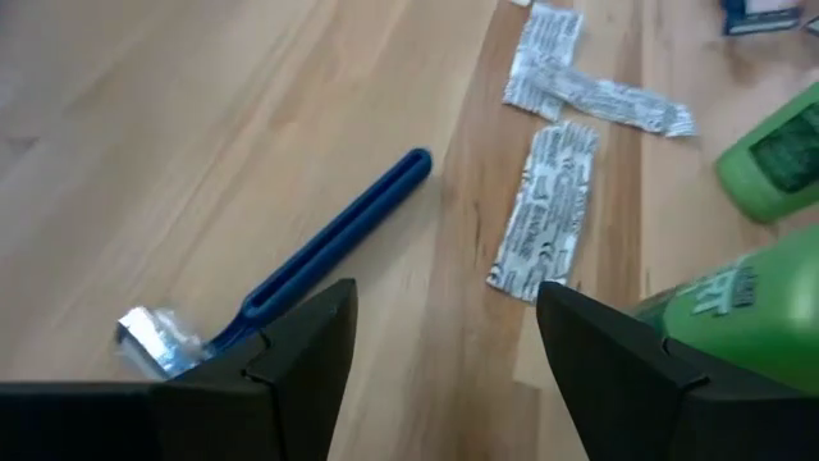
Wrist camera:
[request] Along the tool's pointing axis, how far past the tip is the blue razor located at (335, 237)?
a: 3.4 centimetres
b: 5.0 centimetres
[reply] a
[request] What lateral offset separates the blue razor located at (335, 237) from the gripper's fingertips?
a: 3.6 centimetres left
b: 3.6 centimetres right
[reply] a
